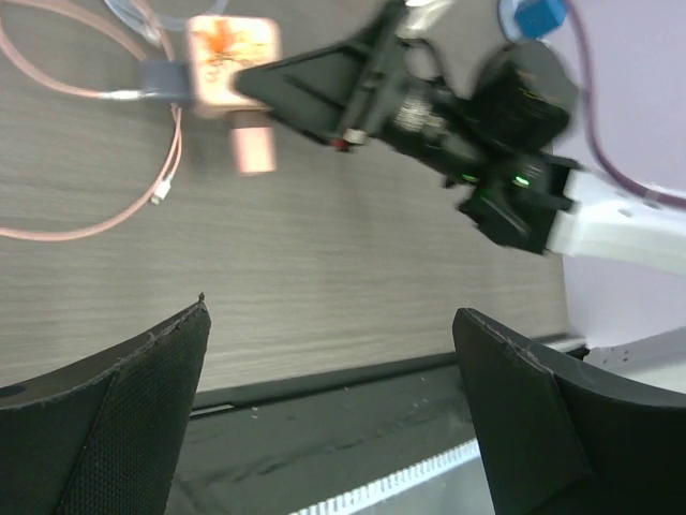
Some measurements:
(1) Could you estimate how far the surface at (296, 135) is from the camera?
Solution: About 43.9 cm from the camera.
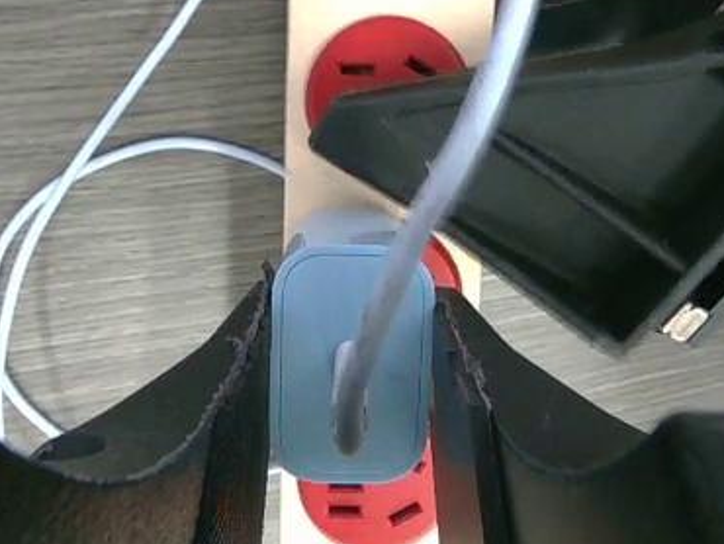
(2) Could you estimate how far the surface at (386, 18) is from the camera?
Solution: About 16.6 cm from the camera.
